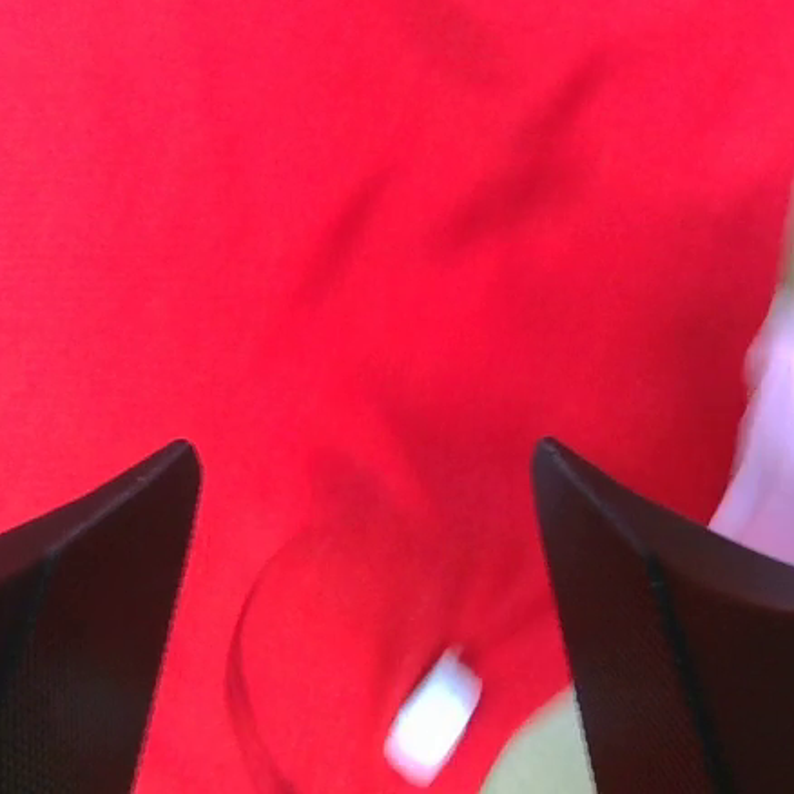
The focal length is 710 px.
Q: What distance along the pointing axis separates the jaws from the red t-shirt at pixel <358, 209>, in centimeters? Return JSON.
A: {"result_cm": 7.6}
